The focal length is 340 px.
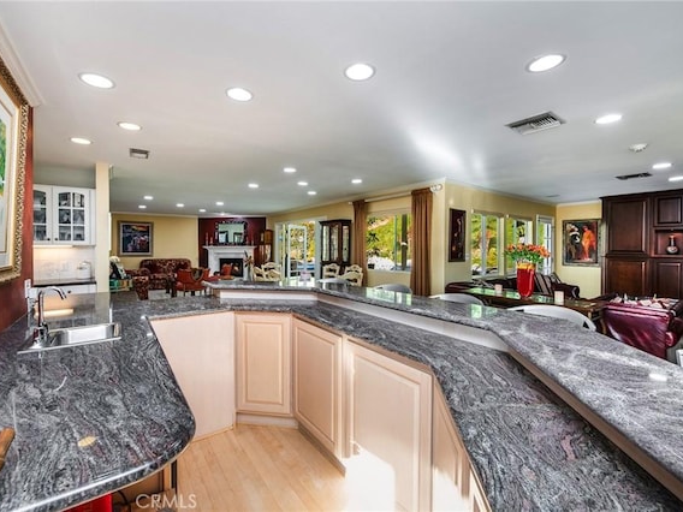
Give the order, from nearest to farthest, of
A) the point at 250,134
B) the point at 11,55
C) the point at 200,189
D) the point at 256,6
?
the point at 256,6 < the point at 11,55 < the point at 250,134 < the point at 200,189

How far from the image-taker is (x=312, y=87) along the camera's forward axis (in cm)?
231

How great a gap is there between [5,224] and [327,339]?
6.05ft

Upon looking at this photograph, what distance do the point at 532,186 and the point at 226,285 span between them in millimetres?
5592

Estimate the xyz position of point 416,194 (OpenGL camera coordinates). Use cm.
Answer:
(124, 103, -576)

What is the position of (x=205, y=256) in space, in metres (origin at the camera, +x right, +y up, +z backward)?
(-4.56, -0.02, -11.29)

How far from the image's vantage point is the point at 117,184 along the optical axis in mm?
5720

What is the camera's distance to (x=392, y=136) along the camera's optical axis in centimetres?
335

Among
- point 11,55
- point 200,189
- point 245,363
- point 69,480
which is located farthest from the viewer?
point 200,189

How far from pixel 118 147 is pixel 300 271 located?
7205 millimetres

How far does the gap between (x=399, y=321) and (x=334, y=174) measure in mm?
3360

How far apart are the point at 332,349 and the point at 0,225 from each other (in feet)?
6.08

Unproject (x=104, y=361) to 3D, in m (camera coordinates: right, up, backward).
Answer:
(-1.00, -0.44, -1.41)

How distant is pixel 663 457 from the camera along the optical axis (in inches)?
26.4

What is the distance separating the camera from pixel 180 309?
2.56 m

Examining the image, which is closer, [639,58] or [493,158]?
[639,58]

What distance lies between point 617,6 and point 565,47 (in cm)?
31

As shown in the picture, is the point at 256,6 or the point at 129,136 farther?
the point at 129,136

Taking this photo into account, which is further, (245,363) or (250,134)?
(250,134)

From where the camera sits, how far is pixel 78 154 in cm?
381

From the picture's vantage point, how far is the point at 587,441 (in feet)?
3.00

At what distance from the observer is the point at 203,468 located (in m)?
2.16

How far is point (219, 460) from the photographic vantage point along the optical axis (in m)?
2.25
